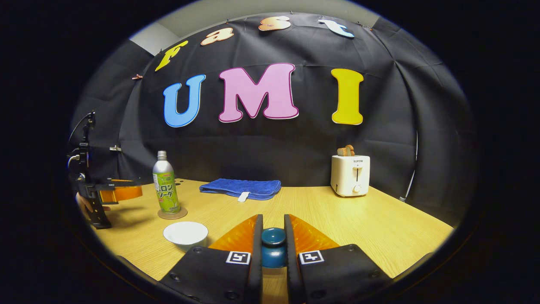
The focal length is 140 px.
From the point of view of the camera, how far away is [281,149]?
64.1cm

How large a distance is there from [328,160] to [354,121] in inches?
10.07

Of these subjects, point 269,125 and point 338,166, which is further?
point 269,125

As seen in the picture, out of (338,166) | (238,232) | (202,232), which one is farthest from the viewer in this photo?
(338,166)

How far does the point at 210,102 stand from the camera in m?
0.622

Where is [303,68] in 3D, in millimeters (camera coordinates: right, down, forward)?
(157, -451, 529)

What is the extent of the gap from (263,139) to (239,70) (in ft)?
1.392

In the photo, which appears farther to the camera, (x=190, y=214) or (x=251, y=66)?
(x=251, y=66)

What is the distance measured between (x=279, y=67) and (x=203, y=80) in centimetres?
40.8

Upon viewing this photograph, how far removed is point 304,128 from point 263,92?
0.877 ft

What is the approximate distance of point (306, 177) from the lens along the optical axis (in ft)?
2.151

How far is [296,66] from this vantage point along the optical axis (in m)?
0.531

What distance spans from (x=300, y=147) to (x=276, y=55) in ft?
1.771

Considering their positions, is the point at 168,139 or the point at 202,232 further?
the point at 168,139

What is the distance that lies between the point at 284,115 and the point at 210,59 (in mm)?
585

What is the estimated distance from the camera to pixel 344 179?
1.440 feet

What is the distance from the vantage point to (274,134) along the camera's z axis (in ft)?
2.062

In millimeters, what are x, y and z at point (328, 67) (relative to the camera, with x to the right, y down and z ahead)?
(278, -464, 499)

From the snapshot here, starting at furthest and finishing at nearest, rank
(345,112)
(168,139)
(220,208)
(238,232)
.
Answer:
(168,139)
(345,112)
(220,208)
(238,232)

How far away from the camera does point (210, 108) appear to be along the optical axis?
0.630m

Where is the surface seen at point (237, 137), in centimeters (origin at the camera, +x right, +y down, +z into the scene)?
(-15.8, -7.8, 65.4)

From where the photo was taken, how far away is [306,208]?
15.46 inches

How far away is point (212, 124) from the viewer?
25.54 inches
